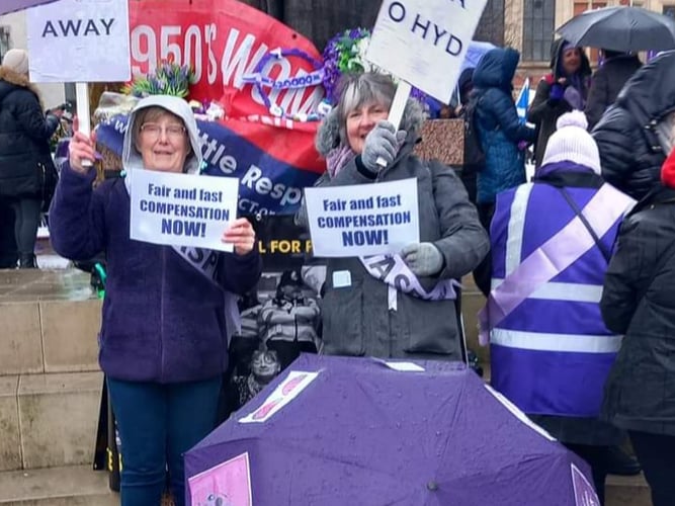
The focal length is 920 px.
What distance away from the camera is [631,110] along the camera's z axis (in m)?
3.53

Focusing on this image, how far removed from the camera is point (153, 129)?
3.07 meters

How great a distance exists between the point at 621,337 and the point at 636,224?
59 cm

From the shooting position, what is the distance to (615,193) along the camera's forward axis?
3217 millimetres

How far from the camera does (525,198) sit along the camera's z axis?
10.7 ft

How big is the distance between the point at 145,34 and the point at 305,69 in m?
0.71

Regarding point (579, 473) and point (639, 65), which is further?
point (639, 65)

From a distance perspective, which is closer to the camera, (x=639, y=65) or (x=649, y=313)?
(x=649, y=313)

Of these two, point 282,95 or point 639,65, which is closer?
point 282,95

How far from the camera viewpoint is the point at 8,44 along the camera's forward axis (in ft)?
101

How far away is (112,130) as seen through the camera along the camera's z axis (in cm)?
381

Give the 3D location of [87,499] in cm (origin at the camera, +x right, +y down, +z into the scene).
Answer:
(-110, 109, 403)

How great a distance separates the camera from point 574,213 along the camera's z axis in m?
3.20

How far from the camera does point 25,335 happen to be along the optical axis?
451 cm

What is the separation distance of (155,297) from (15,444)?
1651 millimetres

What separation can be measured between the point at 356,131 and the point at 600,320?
107cm

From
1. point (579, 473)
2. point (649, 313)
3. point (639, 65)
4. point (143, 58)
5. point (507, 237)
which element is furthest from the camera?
point (639, 65)

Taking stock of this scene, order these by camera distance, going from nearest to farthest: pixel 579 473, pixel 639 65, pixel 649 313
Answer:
pixel 579 473 < pixel 649 313 < pixel 639 65

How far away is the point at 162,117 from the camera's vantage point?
10.0 ft

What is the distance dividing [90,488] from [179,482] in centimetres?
98

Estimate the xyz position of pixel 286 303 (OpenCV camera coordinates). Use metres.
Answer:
(-0.21, 0.21, 3.86)

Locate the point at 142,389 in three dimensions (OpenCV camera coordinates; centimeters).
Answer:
(-66, 46, 311)

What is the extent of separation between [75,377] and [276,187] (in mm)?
1450
